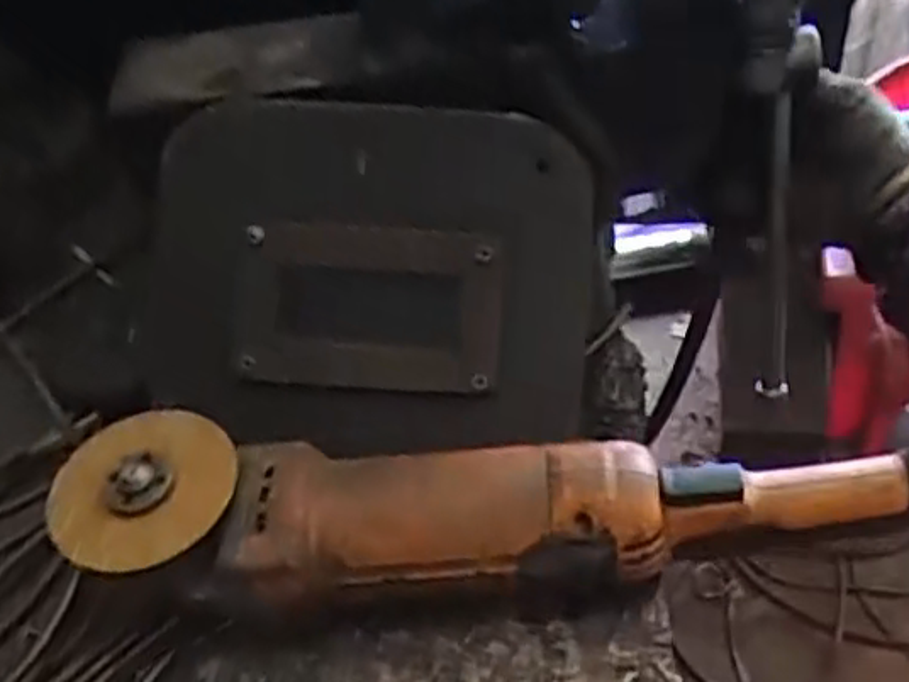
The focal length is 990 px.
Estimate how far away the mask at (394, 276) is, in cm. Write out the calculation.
Edge pixels: (147, 276), (591, 276)
Real size ≈ 22.3 cm
Apparent size = 591 - 147 = 444 px
Depth = focal length · real size / apparent size = 990 · 22.3 / 444 = 49.7 cm
